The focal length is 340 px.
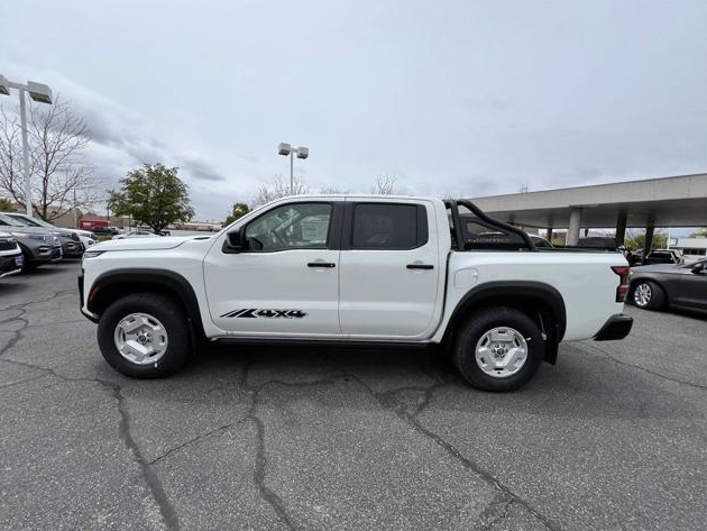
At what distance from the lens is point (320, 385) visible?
3311mm

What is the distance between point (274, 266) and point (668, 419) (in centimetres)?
376

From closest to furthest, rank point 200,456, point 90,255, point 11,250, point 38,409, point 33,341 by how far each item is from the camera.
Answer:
point 200,456
point 38,409
point 90,255
point 33,341
point 11,250

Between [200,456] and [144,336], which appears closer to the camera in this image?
[200,456]

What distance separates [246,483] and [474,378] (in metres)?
2.18

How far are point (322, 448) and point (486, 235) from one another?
9.35ft

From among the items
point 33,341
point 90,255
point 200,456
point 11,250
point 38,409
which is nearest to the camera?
point 200,456

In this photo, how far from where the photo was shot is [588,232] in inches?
1812

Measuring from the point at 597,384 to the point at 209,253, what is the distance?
4217 millimetres

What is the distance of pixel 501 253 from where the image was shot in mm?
3207

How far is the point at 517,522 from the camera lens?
1864 mm

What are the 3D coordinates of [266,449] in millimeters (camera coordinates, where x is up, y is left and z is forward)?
(-1300, 614, 2377)

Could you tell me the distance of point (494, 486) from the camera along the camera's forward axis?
2.11 meters

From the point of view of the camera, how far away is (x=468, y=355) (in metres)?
3.20

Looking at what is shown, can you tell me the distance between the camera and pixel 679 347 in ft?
16.4

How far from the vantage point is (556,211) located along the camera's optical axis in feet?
75.6

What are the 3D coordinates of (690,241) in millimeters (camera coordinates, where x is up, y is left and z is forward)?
(4819, -69031, 68796)

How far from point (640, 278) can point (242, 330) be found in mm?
8853

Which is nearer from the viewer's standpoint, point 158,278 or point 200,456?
point 200,456

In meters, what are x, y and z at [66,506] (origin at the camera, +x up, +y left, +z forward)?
(-1.33, 1.58, 1.86)

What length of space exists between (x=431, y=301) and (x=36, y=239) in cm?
1135

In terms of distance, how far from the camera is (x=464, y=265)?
312 cm

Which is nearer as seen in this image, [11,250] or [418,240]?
[418,240]
